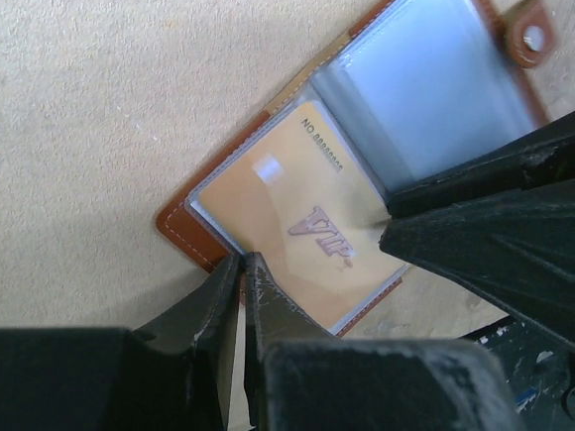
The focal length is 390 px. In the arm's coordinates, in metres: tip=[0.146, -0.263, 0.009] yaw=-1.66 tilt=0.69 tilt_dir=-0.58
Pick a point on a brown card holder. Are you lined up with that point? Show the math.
Brown card holder: pixel (527, 45)
Spot straight below the gripper: (236, 255)
Offset right in the image ≈ 0.109 m
Offset up in the image ≈ 0.082 m
Image right, in the arm's axes = (cos(yaw), sin(yaw)) = (cos(-1.66), sin(-1.66)) = (-0.089, -0.996)
Image up, in the arm's axes = (-sin(yaw), cos(yaw)) = (0.996, -0.089)
Move = offset right × image right + offset up × image up = 0.109 × (-0.089, -0.996) + 0.082 × (0.996, -0.089) = (0.072, -0.116) m
Target = tip + move = (0.146, -0.263) + (0.072, -0.116) = (0.218, -0.379) m
Distance to move = √(0.072² + (-0.116)²) = 0.137 m
Lined up (within 0.02 m)? 0.137 ≥ 0.02, so no
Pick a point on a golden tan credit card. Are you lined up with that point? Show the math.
Golden tan credit card: pixel (293, 200)
Spot straight below the gripper: (236, 255)
Offset right in the image ≈ 0.022 m
Offset up in the image ≈ 0.022 m
Image right, in the arm's axes = (cos(yaw), sin(yaw)) = (cos(-1.66), sin(-1.66)) = (-0.089, -0.996)
Image up, in the arm's axes = (-sin(yaw), cos(yaw)) = (0.996, -0.089)
Move = offset right × image right + offset up × image up = 0.022 × (-0.089, -0.996) + 0.022 × (0.996, -0.089) = (0.020, -0.024) m
Target = tip + move = (0.146, -0.263) + (0.020, -0.024) = (0.166, -0.287) m
Distance to move = √(0.020² + (-0.024)²) = 0.031 m
Lined up (within 0.02 m)? 0.031 ≥ 0.02, so no
